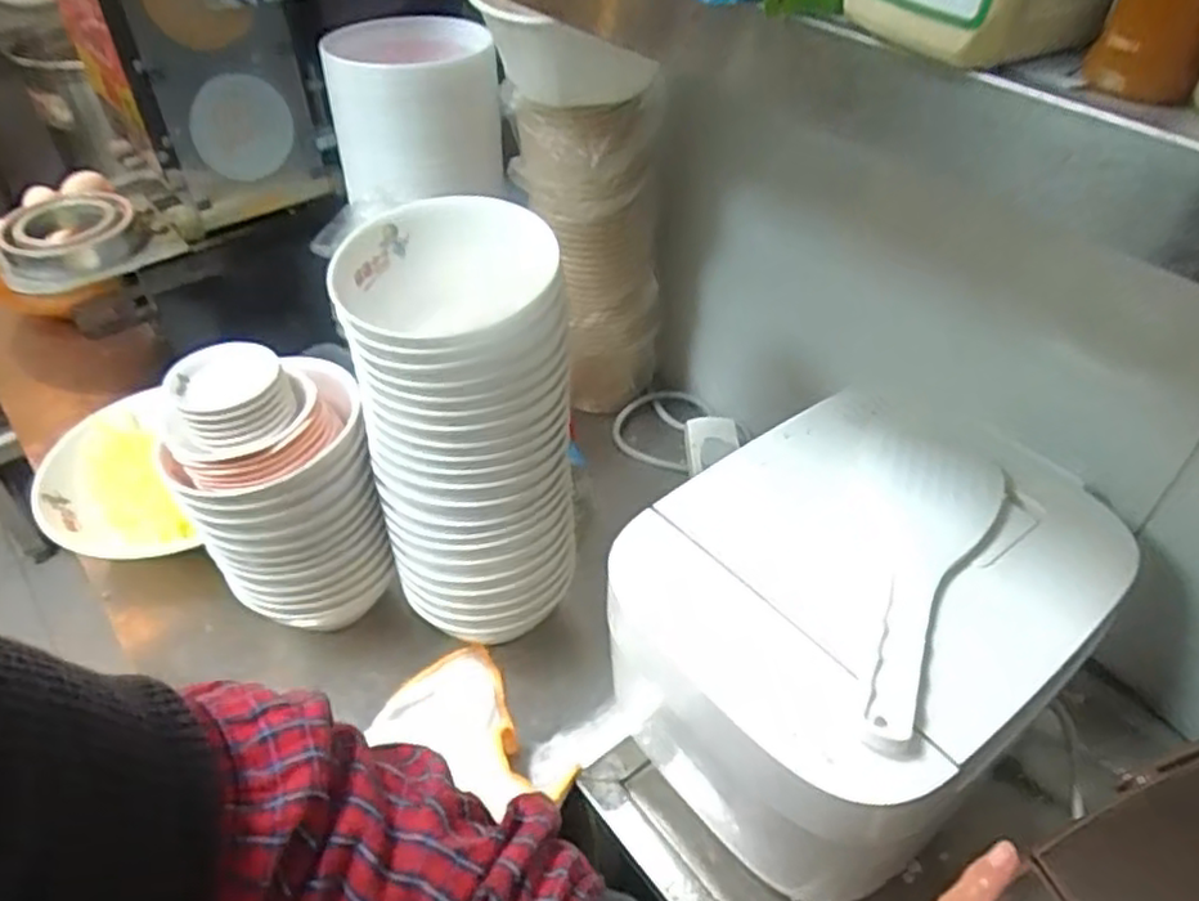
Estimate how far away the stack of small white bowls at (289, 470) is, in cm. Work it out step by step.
Endpoints: (273, 351), (273, 621)
Actual span ≈ 20.5 cm
Apparent span = 621 − 351 = 270 px
Focal length ≈ 830 px
Depth = focal length × actual span ÷ apparent span = 830 × 20.5 ÷ 270 = 63.0 cm
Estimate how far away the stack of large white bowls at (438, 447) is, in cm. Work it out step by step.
Endpoints: (426, 199), (532, 630)
Actual span ≈ 32.4 cm
Apparent span = √((532 − 426)² + (630 − 199)²) = 444 px
Depth = focal length × actual span ÷ apparent span = 830 × 32.4 ÷ 444 = 60.6 cm
